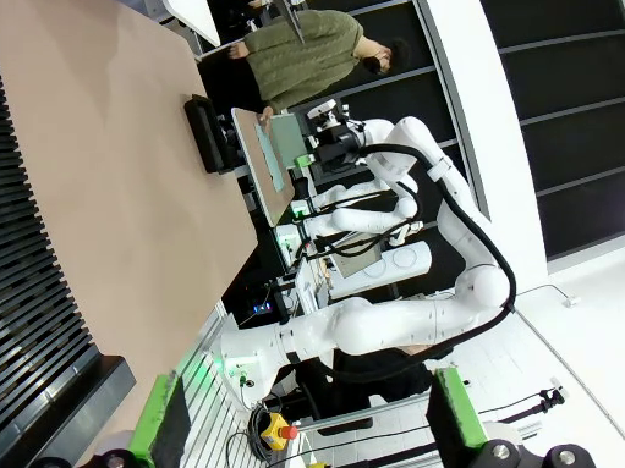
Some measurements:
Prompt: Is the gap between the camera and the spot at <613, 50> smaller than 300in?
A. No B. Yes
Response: B. Yes

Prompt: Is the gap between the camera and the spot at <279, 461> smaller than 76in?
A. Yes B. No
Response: A. Yes

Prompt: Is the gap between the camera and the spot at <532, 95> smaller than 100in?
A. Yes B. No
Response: B. No

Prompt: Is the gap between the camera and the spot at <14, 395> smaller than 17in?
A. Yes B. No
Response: A. Yes

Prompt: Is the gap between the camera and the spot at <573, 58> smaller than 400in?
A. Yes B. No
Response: A. Yes

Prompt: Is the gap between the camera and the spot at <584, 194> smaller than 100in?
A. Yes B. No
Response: B. No

